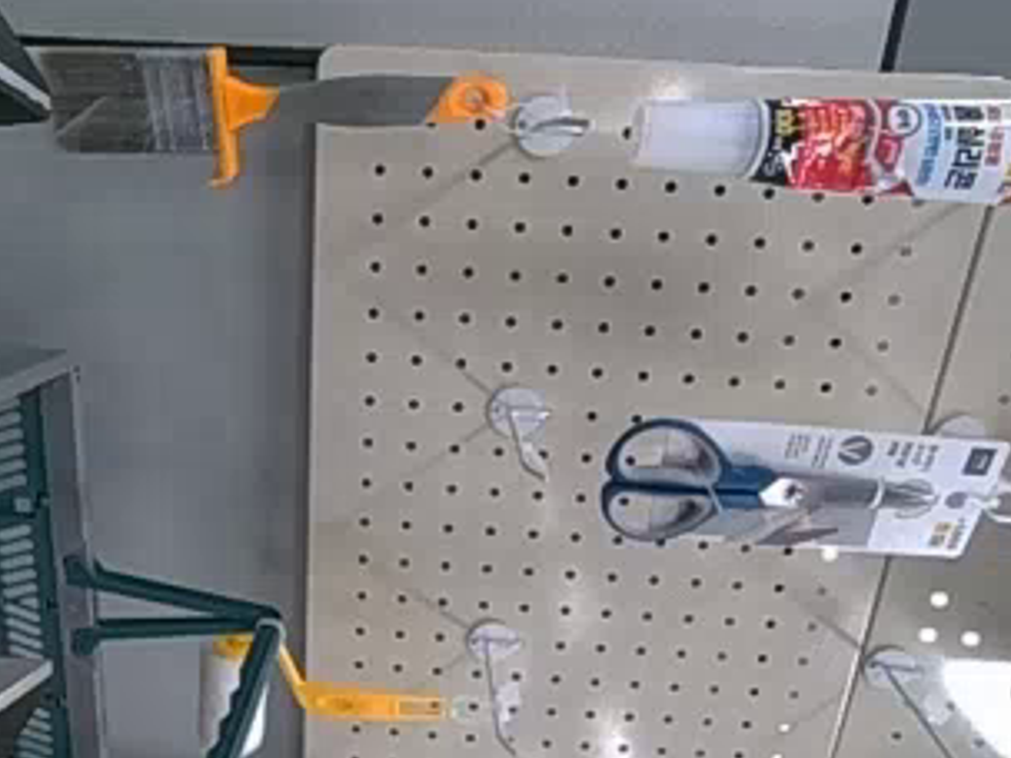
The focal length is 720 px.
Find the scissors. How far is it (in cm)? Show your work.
Pixel: (680, 493)
Edges: (610, 479), (916, 487)
Apparent size = √((916 - 610)² + (487 - 479)²) = 306 px
True size ≈ 16.2 cm
Depth = focal length · true size / apparent size = 720 · 16.2 / 306 = 38.1 cm
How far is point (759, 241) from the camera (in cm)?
43.3
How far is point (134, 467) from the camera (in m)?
0.537
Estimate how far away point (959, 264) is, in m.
0.430
